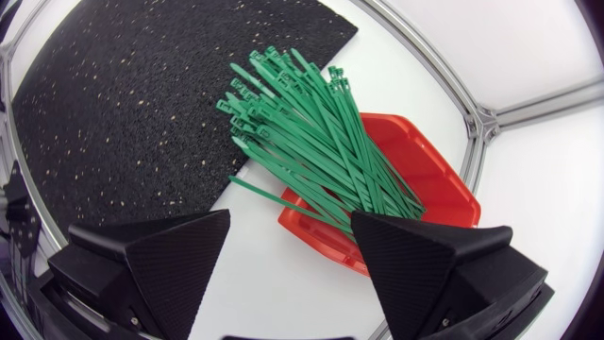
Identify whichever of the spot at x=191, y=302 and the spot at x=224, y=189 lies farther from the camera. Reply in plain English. Of the spot at x=191, y=302 and the spot at x=224, y=189, the more distant from the viewpoint is the spot at x=224, y=189.
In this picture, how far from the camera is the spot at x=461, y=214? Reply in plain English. In this image, the depth of the spot at x=461, y=214 is roughly 22.4 cm.
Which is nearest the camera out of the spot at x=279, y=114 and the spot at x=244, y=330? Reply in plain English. Of the spot at x=279, y=114 and the spot at x=244, y=330, the camera is closer to the spot at x=279, y=114.
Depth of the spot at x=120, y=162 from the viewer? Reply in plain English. The camera's distance to the spot at x=120, y=162 comes out to 21.4 cm.
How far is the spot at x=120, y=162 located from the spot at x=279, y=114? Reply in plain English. The spot at x=279, y=114 lies at a distance from the spot at x=120, y=162 of about 22.2 cm.
